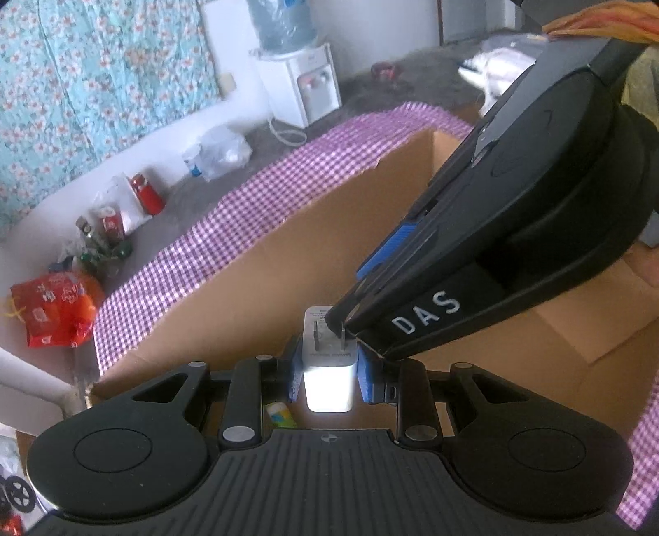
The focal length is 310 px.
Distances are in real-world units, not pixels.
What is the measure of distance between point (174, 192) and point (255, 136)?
429 mm

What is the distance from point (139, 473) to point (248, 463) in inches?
0.91

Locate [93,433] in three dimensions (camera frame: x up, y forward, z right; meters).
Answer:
(-0.037, 0.047, -0.056)

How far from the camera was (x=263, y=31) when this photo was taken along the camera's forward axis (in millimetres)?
866

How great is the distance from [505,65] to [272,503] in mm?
526

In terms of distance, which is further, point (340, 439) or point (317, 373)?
point (317, 373)

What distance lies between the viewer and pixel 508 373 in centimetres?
20.5

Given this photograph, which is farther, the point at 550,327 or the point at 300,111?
the point at 300,111

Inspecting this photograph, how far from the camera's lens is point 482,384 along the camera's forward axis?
8.1 cm

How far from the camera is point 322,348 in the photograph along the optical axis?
12.1 cm

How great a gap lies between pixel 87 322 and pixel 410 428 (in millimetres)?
1140

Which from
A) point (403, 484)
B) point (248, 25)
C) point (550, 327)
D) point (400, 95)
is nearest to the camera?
point (403, 484)

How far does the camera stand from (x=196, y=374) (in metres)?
0.08

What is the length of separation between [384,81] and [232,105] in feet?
2.48

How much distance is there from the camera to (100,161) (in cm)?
84.9

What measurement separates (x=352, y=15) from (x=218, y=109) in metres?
0.78

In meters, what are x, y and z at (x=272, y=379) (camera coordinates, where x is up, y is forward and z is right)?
(-0.035, 0.095, -0.020)

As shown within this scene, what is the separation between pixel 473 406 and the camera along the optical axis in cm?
6.7

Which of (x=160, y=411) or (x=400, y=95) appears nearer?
(x=160, y=411)

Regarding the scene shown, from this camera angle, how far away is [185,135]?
1.06 m

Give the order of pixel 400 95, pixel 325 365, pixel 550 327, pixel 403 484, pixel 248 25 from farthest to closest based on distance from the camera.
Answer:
pixel 400 95, pixel 248 25, pixel 550 327, pixel 325 365, pixel 403 484

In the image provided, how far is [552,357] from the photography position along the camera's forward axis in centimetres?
20.0

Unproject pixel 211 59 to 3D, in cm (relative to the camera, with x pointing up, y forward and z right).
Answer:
(81.1, 89.6, -46.7)
